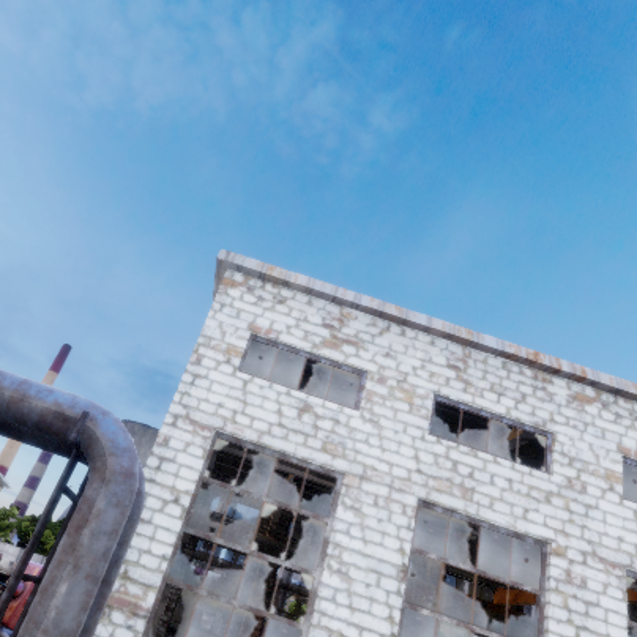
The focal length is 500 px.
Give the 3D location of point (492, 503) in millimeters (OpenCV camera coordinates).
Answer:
(3656, 4027, 11038)

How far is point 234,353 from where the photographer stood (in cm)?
1142

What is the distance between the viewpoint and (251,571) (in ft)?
82.9

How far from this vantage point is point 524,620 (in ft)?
87.0

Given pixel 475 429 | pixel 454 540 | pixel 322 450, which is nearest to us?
pixel 322 450

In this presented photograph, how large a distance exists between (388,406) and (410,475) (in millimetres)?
1605

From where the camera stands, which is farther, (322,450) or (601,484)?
(601,484)

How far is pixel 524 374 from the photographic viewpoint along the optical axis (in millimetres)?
12991

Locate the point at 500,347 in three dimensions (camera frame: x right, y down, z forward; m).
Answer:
(4.31, 0.81, 12.89)

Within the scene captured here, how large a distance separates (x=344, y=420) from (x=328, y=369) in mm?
4083

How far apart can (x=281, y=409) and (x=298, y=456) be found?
1.11 m

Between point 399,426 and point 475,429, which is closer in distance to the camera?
point 399,426

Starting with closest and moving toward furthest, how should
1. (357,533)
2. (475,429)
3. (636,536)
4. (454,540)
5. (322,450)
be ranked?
(357,533)
(322,450)
(636,536)
(475,429)
(454,540)

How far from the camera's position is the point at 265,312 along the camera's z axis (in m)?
12.2

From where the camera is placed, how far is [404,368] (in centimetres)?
1228

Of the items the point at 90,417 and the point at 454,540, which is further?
the point at 454,540

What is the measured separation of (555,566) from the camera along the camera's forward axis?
10.7 m

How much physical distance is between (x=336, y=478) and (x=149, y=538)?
407 centimetres

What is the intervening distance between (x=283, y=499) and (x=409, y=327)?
17820mm

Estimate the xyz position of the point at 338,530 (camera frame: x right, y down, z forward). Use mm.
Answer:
(372, 4316, 9935)

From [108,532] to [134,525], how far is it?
3.87ft

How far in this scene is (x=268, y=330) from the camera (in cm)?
1195

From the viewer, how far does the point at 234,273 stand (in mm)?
12560
